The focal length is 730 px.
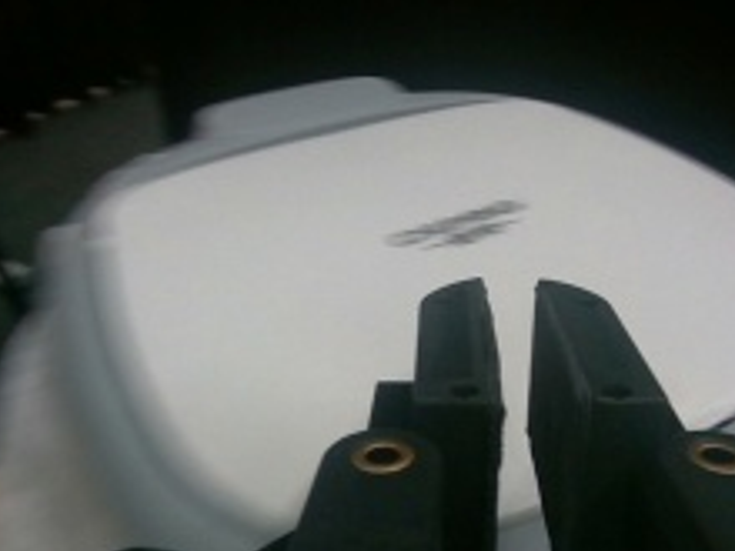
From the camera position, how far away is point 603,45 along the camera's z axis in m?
1.159

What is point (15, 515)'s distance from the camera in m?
0.169

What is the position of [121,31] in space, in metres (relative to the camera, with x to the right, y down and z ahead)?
(-0.754, -0.754, 2.388)

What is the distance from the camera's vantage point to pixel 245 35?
1441 mm

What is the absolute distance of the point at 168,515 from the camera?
0.413 feet

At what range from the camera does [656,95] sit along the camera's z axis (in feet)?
3.790

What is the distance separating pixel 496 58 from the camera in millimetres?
1262

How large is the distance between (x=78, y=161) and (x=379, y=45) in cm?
110.0

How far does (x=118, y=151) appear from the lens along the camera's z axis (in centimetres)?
213.2

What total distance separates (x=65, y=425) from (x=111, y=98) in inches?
97.13

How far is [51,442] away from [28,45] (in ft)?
7.541

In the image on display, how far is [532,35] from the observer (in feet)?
3.960

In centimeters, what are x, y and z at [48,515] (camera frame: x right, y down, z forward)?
(-7.0, 5.4, 16.5)

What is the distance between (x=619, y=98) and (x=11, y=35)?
171.8 cm

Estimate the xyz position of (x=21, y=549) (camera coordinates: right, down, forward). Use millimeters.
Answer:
(-76, 61, 165)

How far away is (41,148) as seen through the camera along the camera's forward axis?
215.3 centimetres
